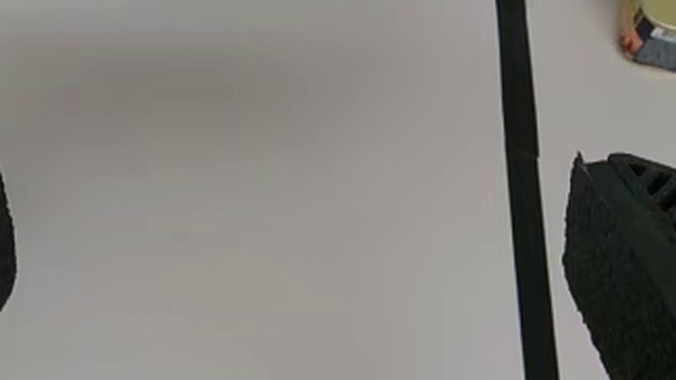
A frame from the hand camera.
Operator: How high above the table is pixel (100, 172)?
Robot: Roughly 0 mm
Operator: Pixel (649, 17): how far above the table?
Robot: Roughly 49 mm
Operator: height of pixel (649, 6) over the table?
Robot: Roughly 49 mm
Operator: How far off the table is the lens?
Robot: Roughly 435 mm
